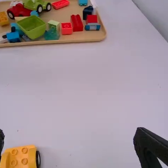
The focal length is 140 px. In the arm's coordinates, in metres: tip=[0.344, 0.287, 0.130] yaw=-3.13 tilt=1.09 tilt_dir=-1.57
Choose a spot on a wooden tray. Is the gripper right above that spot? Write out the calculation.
Wooden tray: pixel (62, 41)
Where the gripper would land: (67, 166)
Offset right in the picture ≈ -0.018 m
Offset up in the picture ≈ 0.316 m
Picture right, in the arm's axes = (cos(yaw), sin(yaw)) = (cos(-3.13), sin(-3.13)) = (-1.000, -0.012)
Picture up, in the arm's axes = (-sin(yaw), cos(yaw)) = (0.012, -1.000)
Move = offset right × picture right + offset up × picture up = -0.018 × (-1.000, -0.012) + 0.316 × (0.012, -1.000) = (0.022, -0.316) m
New position = tip + move = (0.344, 0.287) + (0.022, -0.316) = (0.366, -0.029) m
Distance to move = √(0.022² + (-0.316)²) = 0.317 m
Lined up (within 0.02 m)? 0.317 ≥ 0.02, so no
